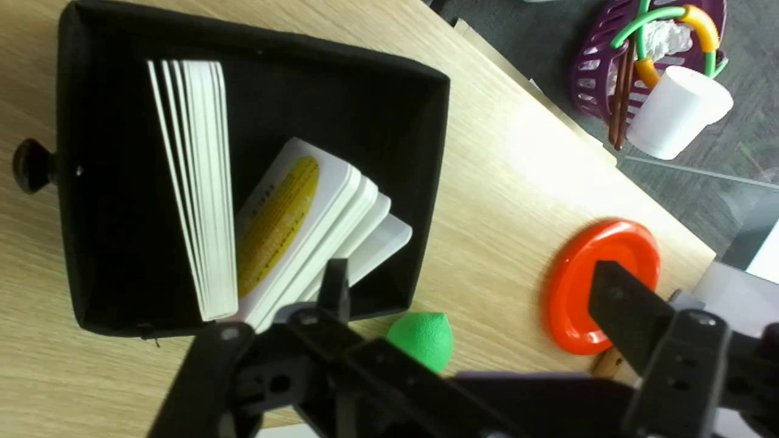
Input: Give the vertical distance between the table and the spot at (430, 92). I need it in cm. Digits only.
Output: 5.7
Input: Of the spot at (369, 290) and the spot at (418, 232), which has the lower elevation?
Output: spot at (369, 290)
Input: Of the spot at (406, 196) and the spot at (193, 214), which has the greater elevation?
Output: spot at (193, 214)
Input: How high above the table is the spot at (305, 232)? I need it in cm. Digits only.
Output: 10.1
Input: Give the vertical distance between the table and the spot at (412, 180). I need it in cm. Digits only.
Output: 5.2
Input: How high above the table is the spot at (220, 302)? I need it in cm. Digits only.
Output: 10.7
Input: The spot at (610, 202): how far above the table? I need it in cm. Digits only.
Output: 0.0
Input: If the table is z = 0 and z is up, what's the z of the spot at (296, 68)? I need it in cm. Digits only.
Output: 0.0
